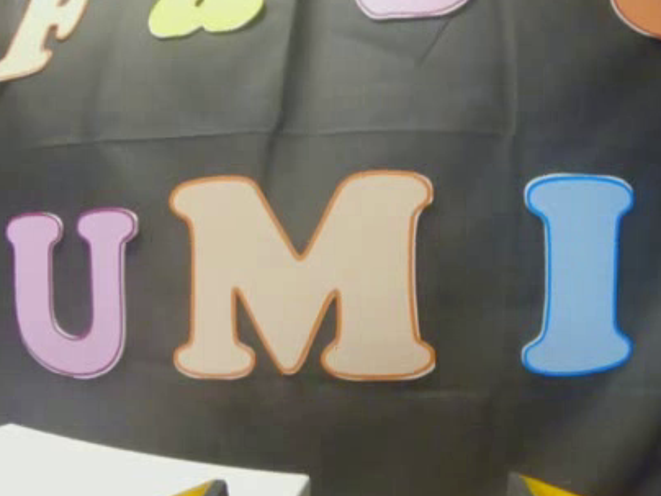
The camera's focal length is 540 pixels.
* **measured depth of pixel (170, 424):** 0.758m
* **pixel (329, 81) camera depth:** 0.787m
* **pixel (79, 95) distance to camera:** 0.886m
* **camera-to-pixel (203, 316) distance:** 0.762m
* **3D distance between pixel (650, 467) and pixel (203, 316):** 0.736m
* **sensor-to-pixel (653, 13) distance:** 0.684m
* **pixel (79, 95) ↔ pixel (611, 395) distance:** 1.075m
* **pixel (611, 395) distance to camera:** 0.647m
